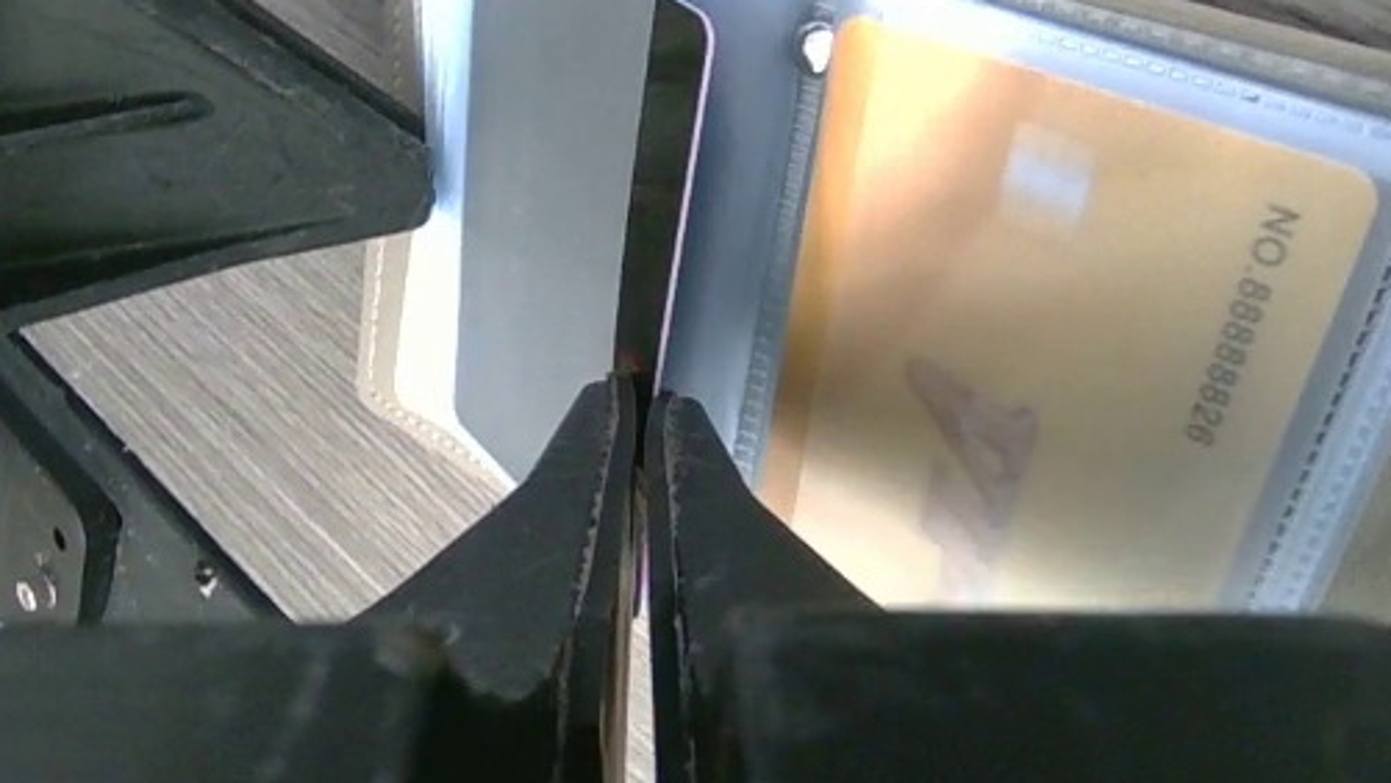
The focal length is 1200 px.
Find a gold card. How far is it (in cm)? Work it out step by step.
Position in the image: (1075, 262)
Opposite edges: (796, 285), (1285, 434)
Span in the image = sqrt((1285 - 796)^2 + (434 - 285)^2) = 511 px
Real span ≈ 5.6 cm
Distance = focal length * real span / span in the image = 1200 * 5.6 / 511 = 13.2 cm
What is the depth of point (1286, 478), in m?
0.119
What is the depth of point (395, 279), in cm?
20.1
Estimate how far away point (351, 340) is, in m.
0.220
